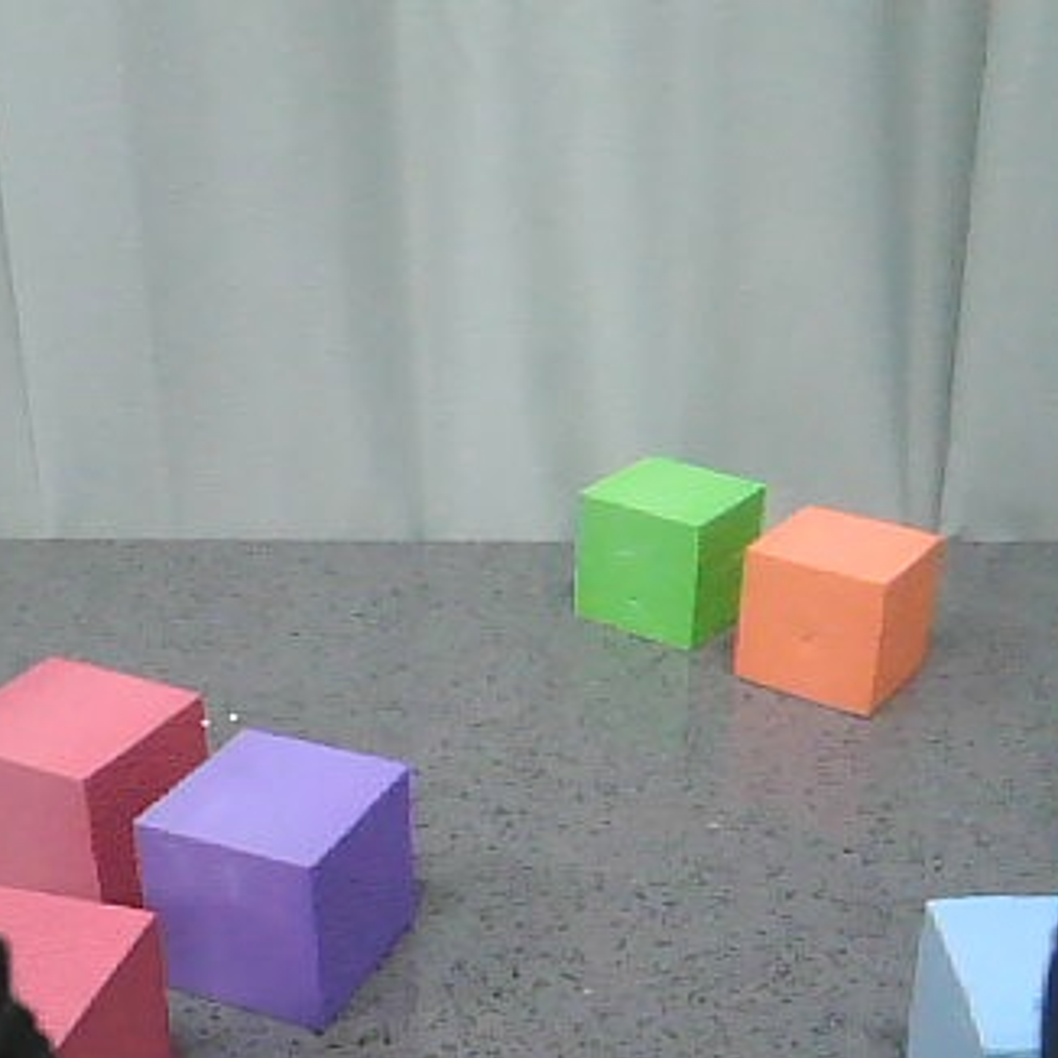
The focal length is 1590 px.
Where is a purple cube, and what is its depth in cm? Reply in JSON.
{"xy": [277, 851], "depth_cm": 45.2}
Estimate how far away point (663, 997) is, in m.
0.492
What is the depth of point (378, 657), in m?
0.688
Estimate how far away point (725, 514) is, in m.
0.682
